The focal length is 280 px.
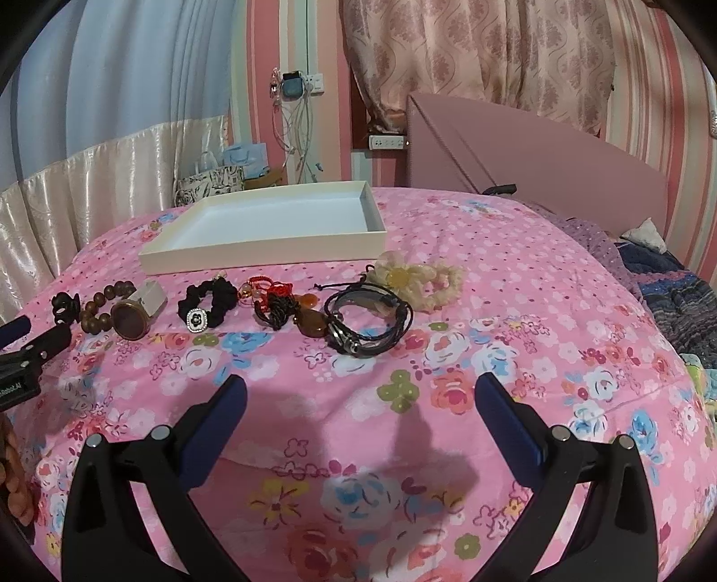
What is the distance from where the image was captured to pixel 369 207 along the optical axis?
42.7 cm

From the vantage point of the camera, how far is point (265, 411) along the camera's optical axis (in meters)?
0.157

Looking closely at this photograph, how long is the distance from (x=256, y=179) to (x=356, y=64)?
616 millimetres

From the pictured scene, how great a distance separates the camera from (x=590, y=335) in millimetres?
196

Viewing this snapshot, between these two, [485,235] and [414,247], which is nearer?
[414,247]

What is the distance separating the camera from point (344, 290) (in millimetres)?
247

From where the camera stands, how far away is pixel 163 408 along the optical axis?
0.487ft

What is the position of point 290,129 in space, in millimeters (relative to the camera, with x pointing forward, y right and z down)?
(1009, -296, -709)

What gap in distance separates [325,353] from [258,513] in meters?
0.124

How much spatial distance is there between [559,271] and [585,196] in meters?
1.229

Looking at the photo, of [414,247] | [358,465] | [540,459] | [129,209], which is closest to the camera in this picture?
[540,459]

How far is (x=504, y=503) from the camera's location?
0.102m

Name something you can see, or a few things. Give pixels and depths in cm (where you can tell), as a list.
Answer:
- black scrunchie (209,300)
- black cord bracelet (368,320)
- white shallow box (269,258): 30.0 cm
- cream flower scrunchie (419,280): 23.4 cm
- pink headboard (538,157): 93.8 cm
- patterned blanket (672,305)

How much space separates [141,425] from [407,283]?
243 millimetres

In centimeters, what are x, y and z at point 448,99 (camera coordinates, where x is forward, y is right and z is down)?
(86.8, 35.7, -78.3)

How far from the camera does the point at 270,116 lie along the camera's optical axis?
97.2 centimetres

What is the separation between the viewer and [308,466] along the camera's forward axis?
0.418 feet
